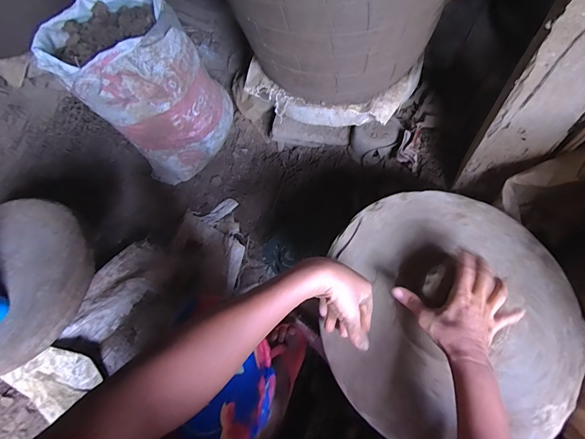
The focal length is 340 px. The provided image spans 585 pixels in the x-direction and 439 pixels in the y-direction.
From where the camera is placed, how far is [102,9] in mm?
778

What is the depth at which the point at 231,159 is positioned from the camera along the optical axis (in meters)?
0.995

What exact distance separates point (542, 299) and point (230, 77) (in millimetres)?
985

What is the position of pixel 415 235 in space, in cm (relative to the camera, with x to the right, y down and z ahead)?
(19.3, 2.3, 51.7)

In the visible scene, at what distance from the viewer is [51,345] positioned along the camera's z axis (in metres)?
0.712

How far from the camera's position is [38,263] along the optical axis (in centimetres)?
70.3

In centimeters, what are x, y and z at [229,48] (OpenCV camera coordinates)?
(-19.5, -54.1, 103.6)

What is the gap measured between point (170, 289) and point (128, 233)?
219 millimetres

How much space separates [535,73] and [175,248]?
0.824m

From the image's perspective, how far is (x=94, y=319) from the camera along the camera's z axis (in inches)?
31.14

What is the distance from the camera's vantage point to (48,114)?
1093 millimetres

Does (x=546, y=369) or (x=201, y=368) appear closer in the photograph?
(x=201, y=368)

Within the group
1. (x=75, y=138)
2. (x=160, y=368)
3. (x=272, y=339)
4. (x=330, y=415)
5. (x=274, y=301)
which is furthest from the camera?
(x=75, y=138)

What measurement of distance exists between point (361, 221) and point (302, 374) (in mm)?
367

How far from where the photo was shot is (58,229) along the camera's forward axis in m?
0.730

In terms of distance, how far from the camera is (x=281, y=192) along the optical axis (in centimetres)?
89.1

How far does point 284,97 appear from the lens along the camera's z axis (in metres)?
0.718

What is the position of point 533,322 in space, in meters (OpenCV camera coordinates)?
(0.331, 0.139, 0.454)

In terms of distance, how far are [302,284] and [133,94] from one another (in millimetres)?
607

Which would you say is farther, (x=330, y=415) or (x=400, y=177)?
(x=400, y=177)

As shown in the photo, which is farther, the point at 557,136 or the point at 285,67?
the point at 285,67

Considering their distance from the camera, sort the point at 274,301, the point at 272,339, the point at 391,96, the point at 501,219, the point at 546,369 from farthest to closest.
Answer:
the point at 272,339 → the point at 391,96 → the point at 501,219 → the point at 546,369 → the point at 274,301

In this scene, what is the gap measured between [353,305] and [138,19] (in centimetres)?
77.5
